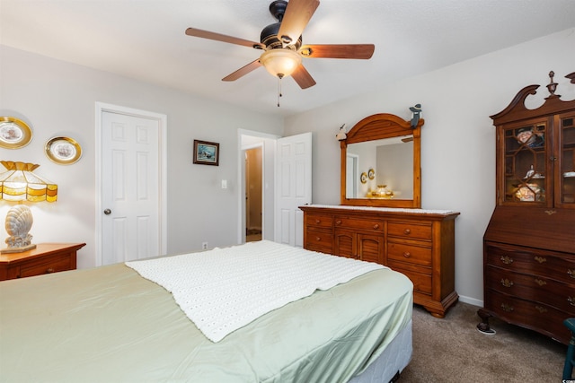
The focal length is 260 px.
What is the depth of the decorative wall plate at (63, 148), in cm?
254.9
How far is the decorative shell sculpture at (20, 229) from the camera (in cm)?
209.6
